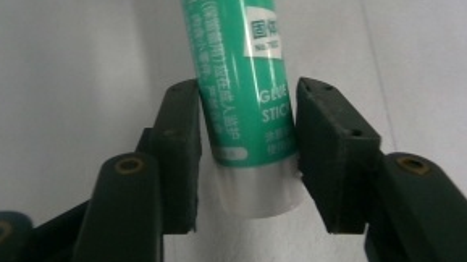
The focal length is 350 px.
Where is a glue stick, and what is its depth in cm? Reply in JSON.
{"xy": [233, 34], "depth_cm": 7.8}
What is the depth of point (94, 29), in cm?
12.9
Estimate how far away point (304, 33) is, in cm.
14.8
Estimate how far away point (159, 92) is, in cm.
12.9
